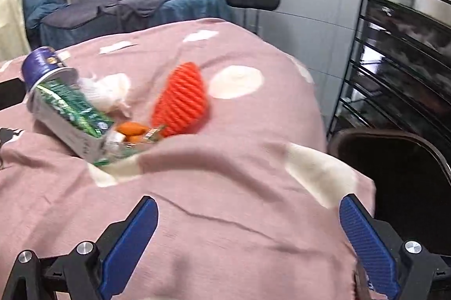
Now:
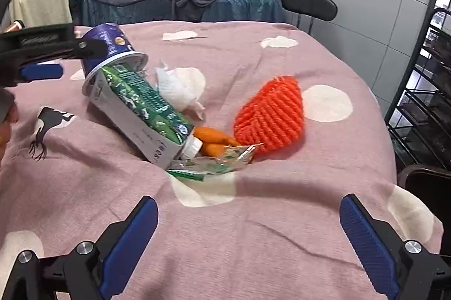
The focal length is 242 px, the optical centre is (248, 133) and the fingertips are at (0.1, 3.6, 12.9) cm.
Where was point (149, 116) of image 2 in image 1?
[74, 119]
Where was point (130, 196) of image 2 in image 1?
[59, 184]
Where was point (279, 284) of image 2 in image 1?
[161, 243]
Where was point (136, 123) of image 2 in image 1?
[66, 126]
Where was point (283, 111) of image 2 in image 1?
[182, 94]
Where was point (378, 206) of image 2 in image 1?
[265, 165]
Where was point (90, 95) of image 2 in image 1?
[33, 110]
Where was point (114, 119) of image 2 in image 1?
[51, 127]
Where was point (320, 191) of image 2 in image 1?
[206, 157]
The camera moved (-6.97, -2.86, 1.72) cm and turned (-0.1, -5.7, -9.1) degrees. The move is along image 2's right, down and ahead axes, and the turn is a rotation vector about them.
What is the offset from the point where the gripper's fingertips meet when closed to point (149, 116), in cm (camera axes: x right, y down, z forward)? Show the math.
Match in image 1: (74, 119)
Lens distortion: too large to triangulate
Depth ≈ 21.3 cm
Right of the camera ≈ -9.3 cm
Down from the camera ≈ -1.6 cm
Offset = (right, down, depth) - fingertips = (-9.3, -1.6, 21.3) - (0.1, 3.6, 12.9) = (-9.4, -5.2, 8.4) cm
Between the fingers? no
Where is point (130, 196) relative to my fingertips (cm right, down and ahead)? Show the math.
Match in image 1: (59, 184)
Lens distortion: large, but it has little effect on this depth
With the camera's turn undone = (59, 184) rotated by (0.1, 5.7, 9.1) degrees = (90, 153)
Shift in y = 153 - 196 = -43 px
Pixels from centre = 153 - 133 = 20 px
Depth = (focal length * move down - pixels from centre * move ahead) / shift = (242 * (-2.86) - 20 * 1.72) / (-43) = (-692.12 - 34.4) / (-43) = -726.52 / (-43) = 16.9 cm
Right of the camera ≈ -9.3 cm
Down from the camera ≈ 4.9 cm
Offset = (right, down, depth) - fingertips = (-9.3, 4.9, 16.9) - (0.1, 3.6, 12.9) = (-9.4, 1.3, 4.0) cm
Between the fingers? no
